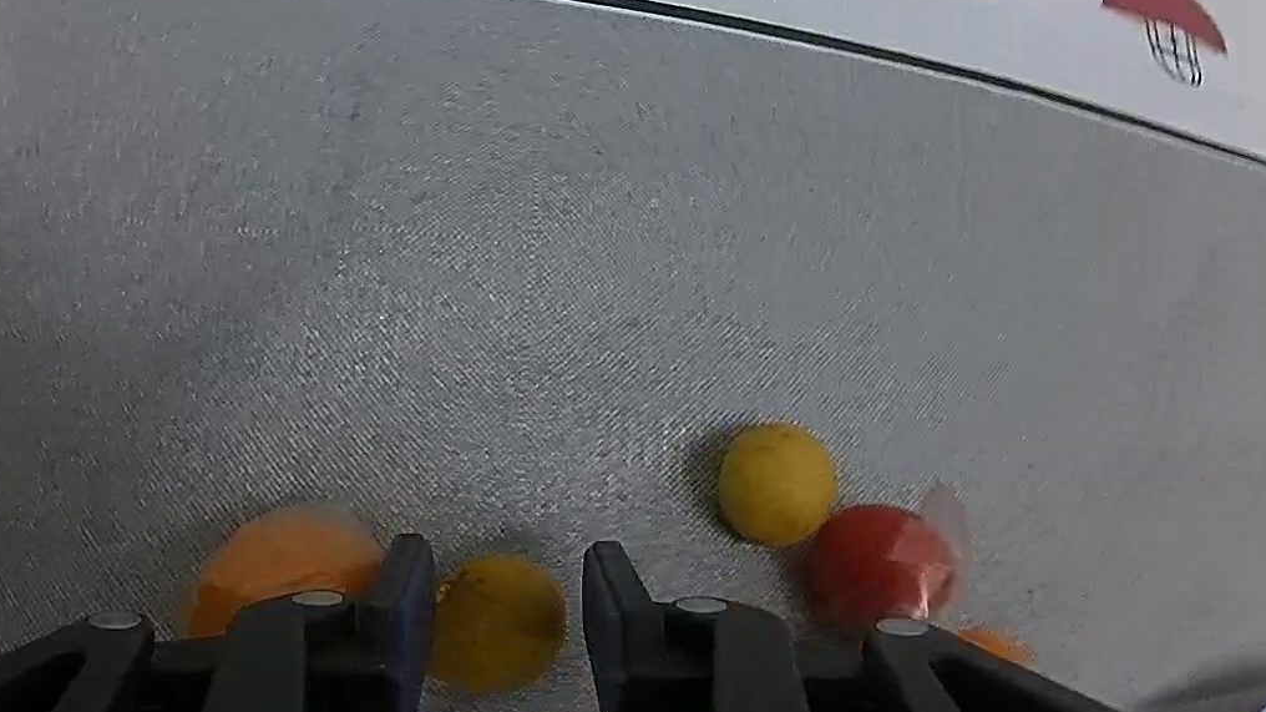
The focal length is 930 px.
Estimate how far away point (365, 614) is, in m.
0.109
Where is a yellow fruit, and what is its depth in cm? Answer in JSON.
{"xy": [778, 480], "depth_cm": 18.8}
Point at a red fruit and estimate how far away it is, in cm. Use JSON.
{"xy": [875, 564], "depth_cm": 18.1}
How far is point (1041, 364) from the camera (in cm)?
23.3
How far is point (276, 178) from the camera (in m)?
0.218
